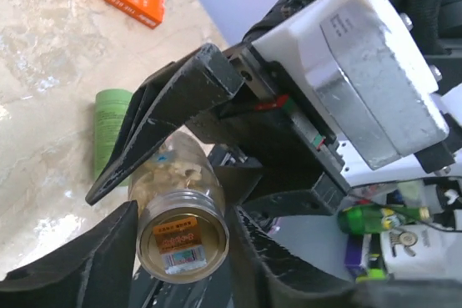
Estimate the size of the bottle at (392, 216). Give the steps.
Real size ≈ 18.9 cm
Endpoints: (338, 221), (428, 214)
Size in pixels = √((428 − 338)² + (221 − 214)²) = 90 px
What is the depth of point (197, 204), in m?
0.14
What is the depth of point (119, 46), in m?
0.45
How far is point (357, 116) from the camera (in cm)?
9.5
